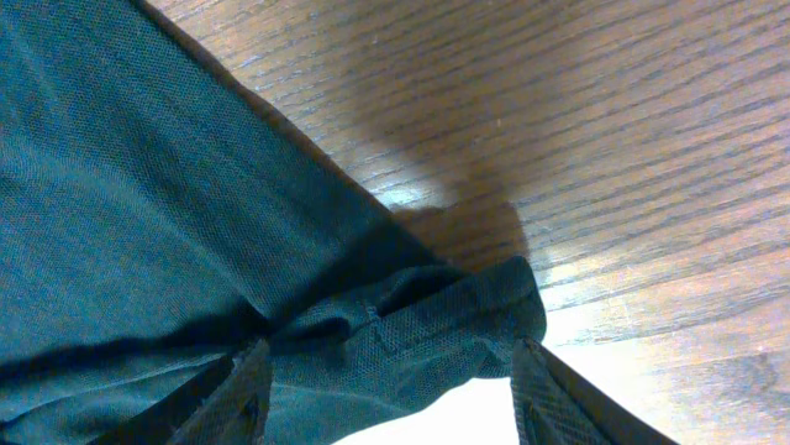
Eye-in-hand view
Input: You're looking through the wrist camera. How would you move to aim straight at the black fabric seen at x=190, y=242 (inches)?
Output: left: 2.5 inches; up: 0.5 inches
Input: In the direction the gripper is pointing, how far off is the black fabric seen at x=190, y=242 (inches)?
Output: 1.6 inches
